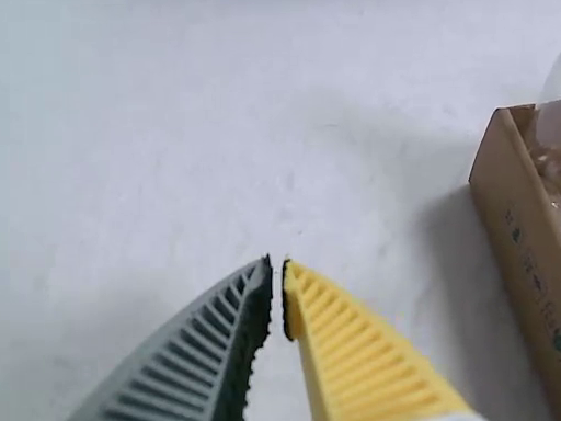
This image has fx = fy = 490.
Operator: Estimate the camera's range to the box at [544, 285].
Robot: The z-distance from the camera to the box at [544, 285] is 0.172 meters.
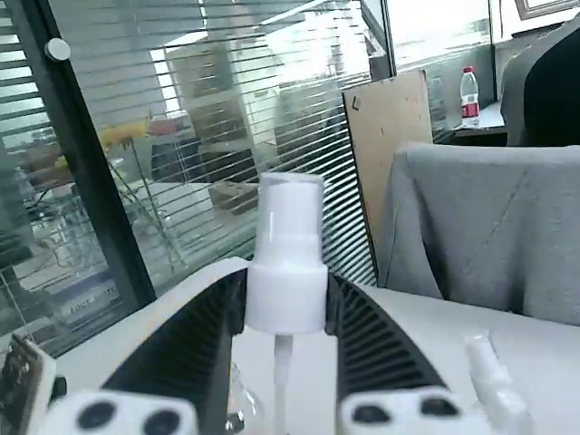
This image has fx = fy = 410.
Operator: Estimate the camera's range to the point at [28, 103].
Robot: The z-distance from the camera to the point at [28, 103] is 0.623 meters.
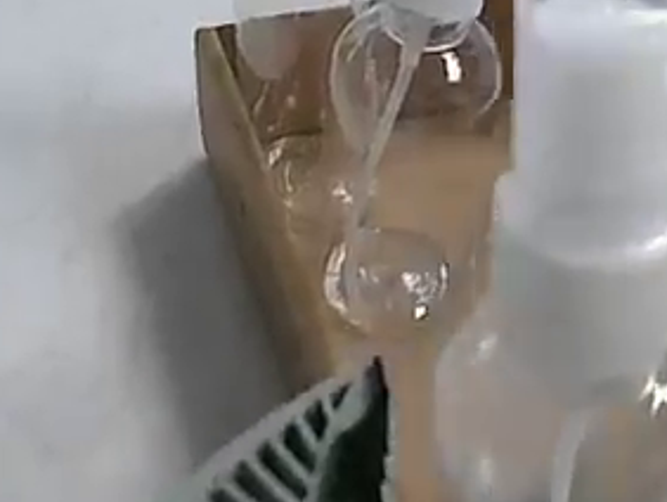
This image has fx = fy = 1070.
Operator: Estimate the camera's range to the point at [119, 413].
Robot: The z-distance from the camera to the point at [119, 413] is 0.281 meters.
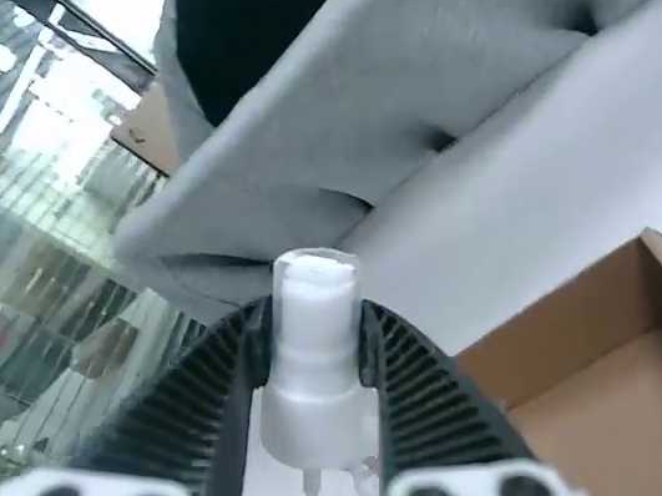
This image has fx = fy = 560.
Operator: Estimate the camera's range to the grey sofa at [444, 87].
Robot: The z-distance from the camera to the grey sofa at [444, 87] is 0.474 meters.
